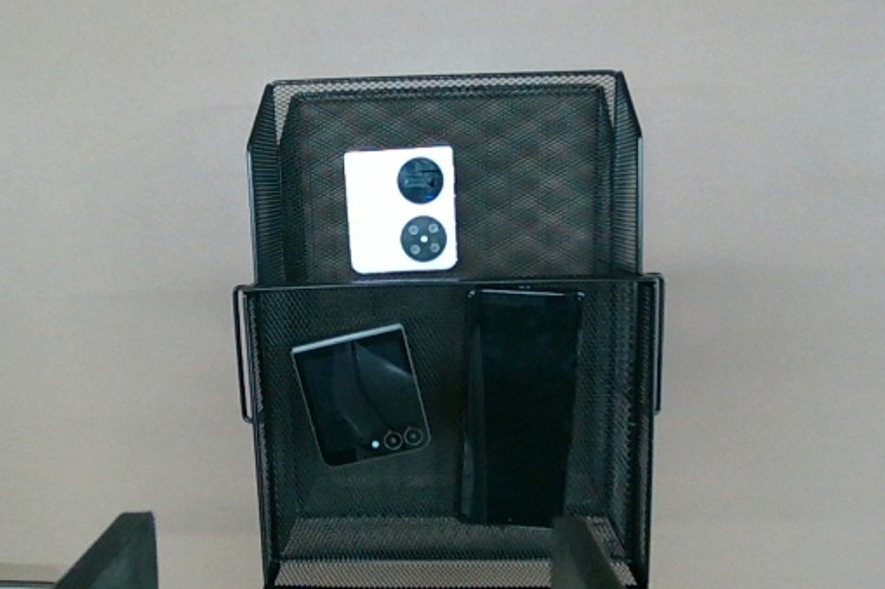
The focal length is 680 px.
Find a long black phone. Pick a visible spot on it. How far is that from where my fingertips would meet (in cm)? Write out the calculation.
Where the fingertips would meet: at (360, 530), depth ≈ 16.4 cm
Long black phone: at (520, 403), depth ≈ 43.6 cm
Ahead = object depth − fingertip depth = 43.6 − 16.4 = 27.2 cm
Right of the fingertips ≈ 8.6 cm
Down from the fingertips ≈ 1.7 cm
Distance = √(ahead² + right² + down²) = √(27.2² + 8.6² + 1.7²) = 28.6 cm
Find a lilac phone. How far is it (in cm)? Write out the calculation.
Location: (400, 211)
Edge pixels: (346, 213), (454, 207)
Apparent span = √((454 − 346)² + (213 − 207)²) = 108 px
Physical span ≈ 7.4 cm
Distance from the camera = focal length × physical span ÷ apparent span = 680 × 7.4 ÷ 108 = 46.6 cm
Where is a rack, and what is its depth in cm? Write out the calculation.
Location: (444, 337)
Edge pixels: (239, 335), (661, 329)
Apparent span = √((661 − 239)² + (335 − 329)²) = 422 px
Physical span ≈ 25.5 cm
Distance from the camera = focal length × physical span ÷ apparent span = 680 × 25.5 ÷ 422 = 41.1 cm
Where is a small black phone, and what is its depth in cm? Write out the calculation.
Location: (360, 397)
Edge pixels: (346, 338), (376, 456)
Apparent span = √((376 − 346)² + (456 − 338)²) = 122 px
Physical span ≈ 7.9 cm
Distance from the camera = focal length × physical span ÷ apparent span = 680 × 7.9 ÷ 122 = 44.0 cm
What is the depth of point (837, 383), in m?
0.549
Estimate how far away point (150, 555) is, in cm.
14.6
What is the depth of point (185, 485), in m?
0.587
